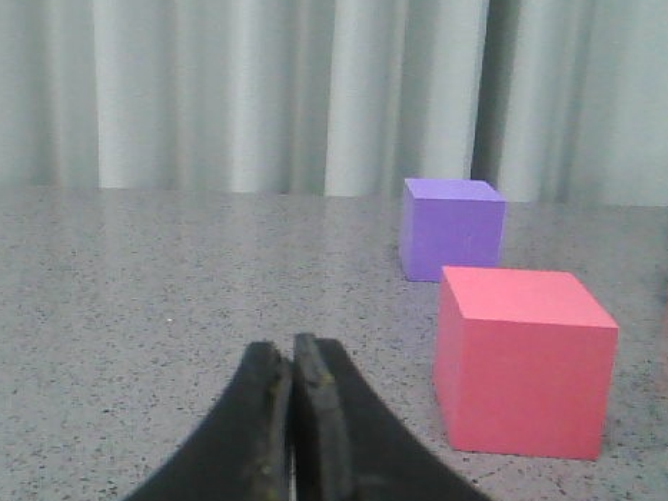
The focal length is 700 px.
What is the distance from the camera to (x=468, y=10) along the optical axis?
2.190 ft

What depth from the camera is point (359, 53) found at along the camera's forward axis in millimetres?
670

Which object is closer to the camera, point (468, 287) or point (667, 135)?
point (468, 287)

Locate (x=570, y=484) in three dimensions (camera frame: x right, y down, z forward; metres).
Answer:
(0.092, 0.091, 0.287)

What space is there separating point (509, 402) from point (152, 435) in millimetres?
150

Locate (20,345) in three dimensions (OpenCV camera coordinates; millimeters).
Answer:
(-168, 51, 370)

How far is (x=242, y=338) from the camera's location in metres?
0.39

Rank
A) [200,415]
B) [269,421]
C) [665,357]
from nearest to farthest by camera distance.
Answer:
[269,421], [200,415], [665,357]

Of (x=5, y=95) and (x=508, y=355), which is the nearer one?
(x=508, y=355)

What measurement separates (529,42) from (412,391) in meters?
0.45

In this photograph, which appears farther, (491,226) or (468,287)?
(491,226)

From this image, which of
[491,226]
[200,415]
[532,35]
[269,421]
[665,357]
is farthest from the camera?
[532,35]

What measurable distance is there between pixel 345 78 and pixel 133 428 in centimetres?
45.8

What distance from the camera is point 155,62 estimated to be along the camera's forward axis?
2.247ft

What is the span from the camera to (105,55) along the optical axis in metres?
0.66

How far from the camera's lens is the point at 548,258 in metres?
0.55

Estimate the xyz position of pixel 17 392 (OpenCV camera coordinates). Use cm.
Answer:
(-14.9, 6.7, 32.5)

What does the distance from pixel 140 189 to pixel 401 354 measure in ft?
1.37

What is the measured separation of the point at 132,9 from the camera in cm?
65.8

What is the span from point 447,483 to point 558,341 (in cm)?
22.3

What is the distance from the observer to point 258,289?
0.46 metres

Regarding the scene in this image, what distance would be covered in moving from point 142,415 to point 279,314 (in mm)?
130

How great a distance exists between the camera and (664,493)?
0.938ft
